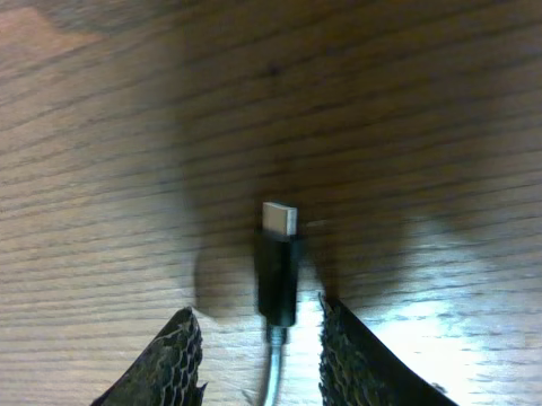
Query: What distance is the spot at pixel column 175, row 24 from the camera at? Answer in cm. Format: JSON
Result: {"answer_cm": 7.6}
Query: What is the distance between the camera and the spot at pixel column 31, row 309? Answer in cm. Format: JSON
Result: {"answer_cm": 11.6}
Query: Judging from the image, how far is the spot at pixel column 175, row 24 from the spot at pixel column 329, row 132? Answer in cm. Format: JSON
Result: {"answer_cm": 4.0}
